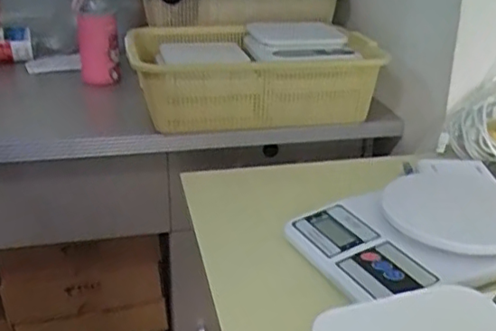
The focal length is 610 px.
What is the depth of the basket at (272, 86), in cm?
90.3
